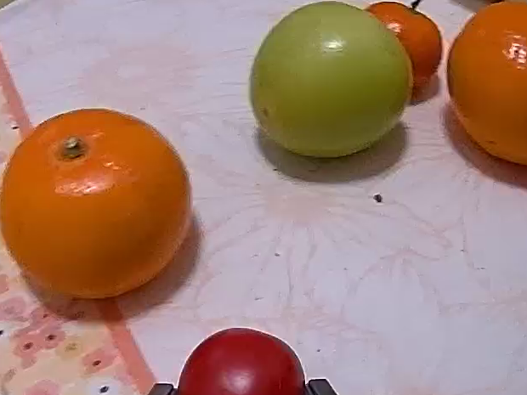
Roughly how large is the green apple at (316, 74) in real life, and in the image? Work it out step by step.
Physical span ≈ 5.2 cm
Edge pixels: (260, 46), (399, 116)
Apparent span = √((399 − 260)² + (116 − 46)²) = 156 px
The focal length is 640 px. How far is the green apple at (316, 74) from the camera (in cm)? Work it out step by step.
Distance = focal length × physical span ÷ apparent span = 640 × 5.2 ÷ 156 = 21.3 cm
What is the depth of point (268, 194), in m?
0.215
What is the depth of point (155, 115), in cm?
24.3
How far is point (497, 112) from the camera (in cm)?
19.7
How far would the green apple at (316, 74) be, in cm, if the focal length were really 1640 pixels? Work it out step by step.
Distance = focal length × physical span ÷ apparent span = 1640 × 5.2 ÷ 156 = 54.7 cm
